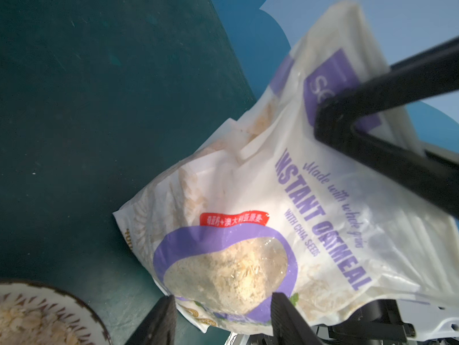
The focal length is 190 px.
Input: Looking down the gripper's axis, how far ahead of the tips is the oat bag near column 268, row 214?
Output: 24 millimeters.
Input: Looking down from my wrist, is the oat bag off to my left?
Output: No.
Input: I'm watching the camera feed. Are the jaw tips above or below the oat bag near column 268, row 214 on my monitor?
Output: Below.
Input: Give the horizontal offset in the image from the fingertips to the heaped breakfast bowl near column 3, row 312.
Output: 103 millimeters to the left.
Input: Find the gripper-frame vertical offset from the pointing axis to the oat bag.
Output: 28 millimeters up.
